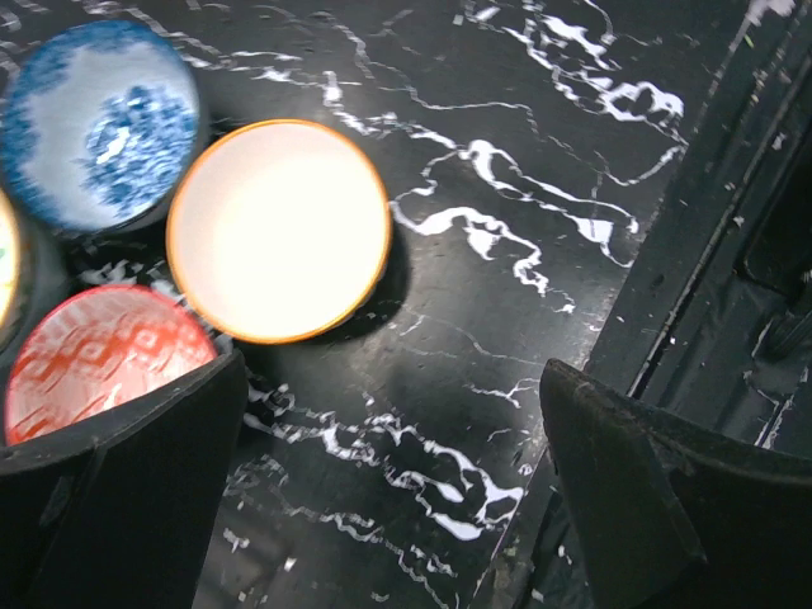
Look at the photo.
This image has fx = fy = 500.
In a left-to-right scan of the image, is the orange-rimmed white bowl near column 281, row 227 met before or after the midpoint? before
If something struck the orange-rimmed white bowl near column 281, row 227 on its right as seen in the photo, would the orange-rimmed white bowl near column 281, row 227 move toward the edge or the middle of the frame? the edge
